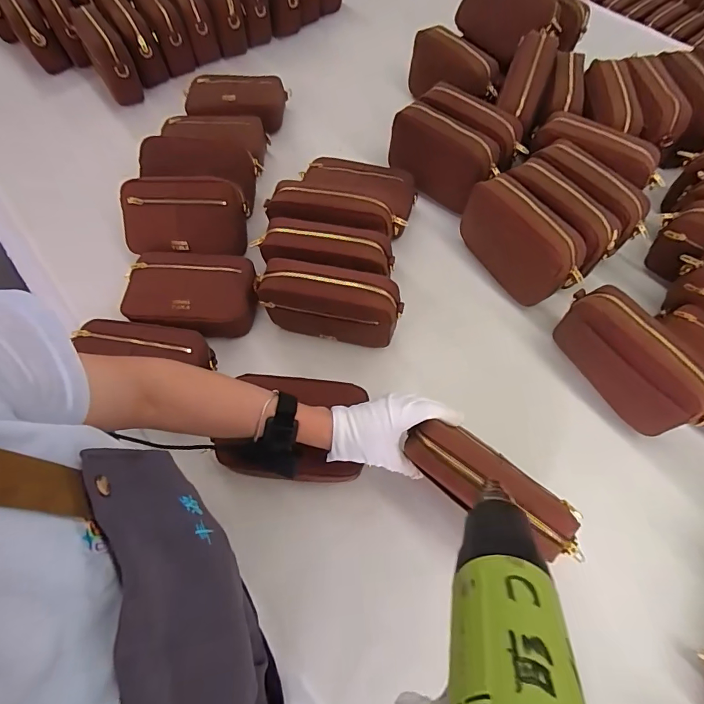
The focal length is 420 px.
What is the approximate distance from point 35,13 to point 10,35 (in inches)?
4.89

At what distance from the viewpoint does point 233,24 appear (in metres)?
0.908

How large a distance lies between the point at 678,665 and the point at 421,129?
798 mm

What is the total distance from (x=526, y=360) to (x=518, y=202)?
229mm

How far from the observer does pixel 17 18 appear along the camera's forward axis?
870 millimetres

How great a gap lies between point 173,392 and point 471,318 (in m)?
0.440

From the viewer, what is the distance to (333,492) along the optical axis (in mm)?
562

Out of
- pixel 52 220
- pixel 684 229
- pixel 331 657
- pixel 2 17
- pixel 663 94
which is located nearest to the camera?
pixel 331 657

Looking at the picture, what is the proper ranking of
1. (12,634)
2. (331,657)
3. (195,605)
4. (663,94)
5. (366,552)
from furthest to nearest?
1. (663,94)
2. (366,552)
3. (331,657)
4. (195,605)
5. (12,634)

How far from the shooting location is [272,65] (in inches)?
36.27

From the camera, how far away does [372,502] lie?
55.3 cm

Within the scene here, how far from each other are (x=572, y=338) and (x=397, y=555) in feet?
1.236

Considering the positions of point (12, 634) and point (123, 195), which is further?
point (123, 195)

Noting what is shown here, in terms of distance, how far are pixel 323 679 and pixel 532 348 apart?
1.630 ft

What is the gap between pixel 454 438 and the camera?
46.0cm

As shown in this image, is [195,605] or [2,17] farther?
[2,17]

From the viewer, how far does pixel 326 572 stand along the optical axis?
517 mm

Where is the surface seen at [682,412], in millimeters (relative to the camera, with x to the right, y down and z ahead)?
(385, 70, 486)

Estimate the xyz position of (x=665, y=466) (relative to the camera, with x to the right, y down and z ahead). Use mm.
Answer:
(407, 149, 542)

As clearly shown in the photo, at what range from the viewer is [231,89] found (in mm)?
821

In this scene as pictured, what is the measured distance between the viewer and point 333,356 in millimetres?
656

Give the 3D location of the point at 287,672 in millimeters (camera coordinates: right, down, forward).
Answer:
(-69, 347, 453)

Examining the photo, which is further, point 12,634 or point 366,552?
point 366,552
